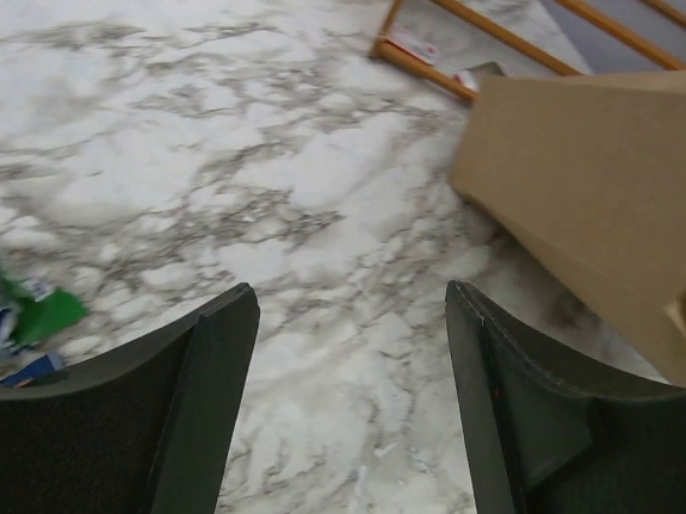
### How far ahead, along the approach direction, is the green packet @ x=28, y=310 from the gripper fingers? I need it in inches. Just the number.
2.6

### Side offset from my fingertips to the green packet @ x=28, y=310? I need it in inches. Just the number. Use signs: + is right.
-8.0

